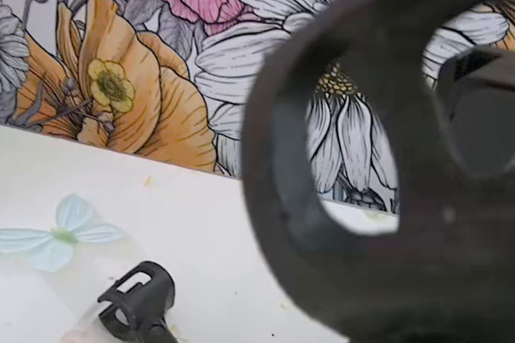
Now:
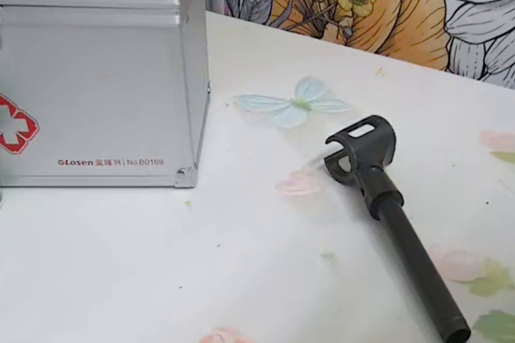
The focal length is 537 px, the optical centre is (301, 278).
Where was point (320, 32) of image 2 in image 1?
[77, 127]
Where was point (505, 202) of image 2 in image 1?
[290, 331]
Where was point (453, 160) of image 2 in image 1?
[235, 287]
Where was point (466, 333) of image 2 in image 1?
out of view
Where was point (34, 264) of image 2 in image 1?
out of view
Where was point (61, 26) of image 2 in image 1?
out of view
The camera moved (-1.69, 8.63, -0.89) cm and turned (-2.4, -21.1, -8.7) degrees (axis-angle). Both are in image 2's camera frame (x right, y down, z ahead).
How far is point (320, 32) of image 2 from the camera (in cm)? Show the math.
Same point in image 1: (77, 127)
Lens distortion: small, but non-square pixels can throw off triangulation
Depth ≈ 76.0 cm
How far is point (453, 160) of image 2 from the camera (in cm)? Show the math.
Same point in image 1: (235, 287)
Lens distortion: small, but non-square pixels can throw off triangulation
Depth ≈ 45.8 cm
